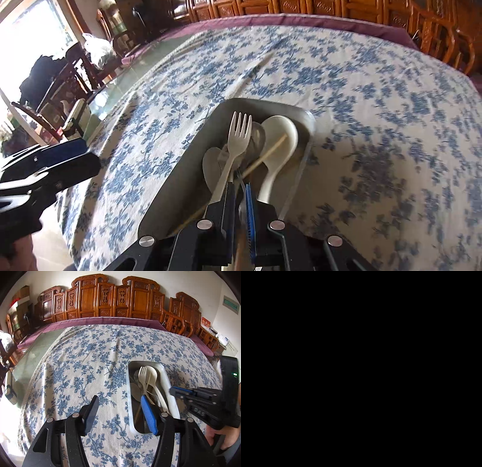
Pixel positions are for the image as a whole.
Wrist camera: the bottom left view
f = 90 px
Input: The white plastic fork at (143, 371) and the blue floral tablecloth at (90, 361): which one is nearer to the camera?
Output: The white plastic fork
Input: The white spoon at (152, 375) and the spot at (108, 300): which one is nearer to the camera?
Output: The white spoon at (152, 375)
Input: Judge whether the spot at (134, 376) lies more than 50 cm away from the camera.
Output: No
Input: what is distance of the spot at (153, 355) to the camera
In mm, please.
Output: Roughly 400 mm
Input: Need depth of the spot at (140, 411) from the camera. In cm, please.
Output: Roughly 23.8 cm
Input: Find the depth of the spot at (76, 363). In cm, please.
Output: Roughly 33.1 cm
